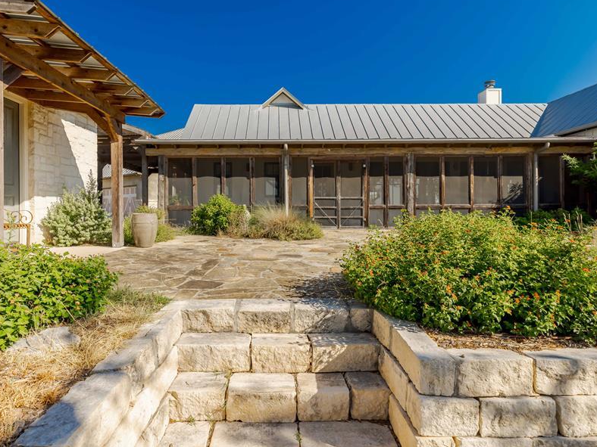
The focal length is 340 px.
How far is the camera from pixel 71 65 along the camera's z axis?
4.44 metres

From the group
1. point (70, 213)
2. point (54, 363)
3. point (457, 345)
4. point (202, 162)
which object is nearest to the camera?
point (54, 363)

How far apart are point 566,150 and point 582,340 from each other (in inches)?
391

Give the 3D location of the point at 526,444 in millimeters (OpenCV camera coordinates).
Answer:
(1286, 1249, 2037)

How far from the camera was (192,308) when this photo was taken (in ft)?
9.15

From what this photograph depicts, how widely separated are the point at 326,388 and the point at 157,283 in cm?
220

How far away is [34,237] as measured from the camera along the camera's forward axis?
594 cm

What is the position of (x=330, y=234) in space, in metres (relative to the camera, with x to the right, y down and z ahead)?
(0.78, 0.27, 8.42)

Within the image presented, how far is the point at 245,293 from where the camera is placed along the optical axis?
10.8 ft

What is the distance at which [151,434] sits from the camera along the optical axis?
6.61 feet

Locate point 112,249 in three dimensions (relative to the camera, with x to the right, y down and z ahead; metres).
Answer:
(-3.30, 0.45, 5.77)

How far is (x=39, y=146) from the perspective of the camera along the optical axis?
6.00 metres

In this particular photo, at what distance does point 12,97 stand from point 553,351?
25.6 feet

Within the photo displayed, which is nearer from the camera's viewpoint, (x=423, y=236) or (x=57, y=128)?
(x=423, y=236)

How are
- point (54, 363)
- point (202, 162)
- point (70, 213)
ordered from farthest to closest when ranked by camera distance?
point (202, 162) → point (70, 213) → point (54, 363)

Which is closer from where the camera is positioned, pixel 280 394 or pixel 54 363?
pixel 54 363

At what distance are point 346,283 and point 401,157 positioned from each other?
24.6 feet

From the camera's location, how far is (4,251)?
265 centimetres

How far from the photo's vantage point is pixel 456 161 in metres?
10.3

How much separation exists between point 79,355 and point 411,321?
7.34ft

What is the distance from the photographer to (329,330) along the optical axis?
9.26 ft

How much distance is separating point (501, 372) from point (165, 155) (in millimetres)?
9489

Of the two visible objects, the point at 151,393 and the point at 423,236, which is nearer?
the point at 151,393
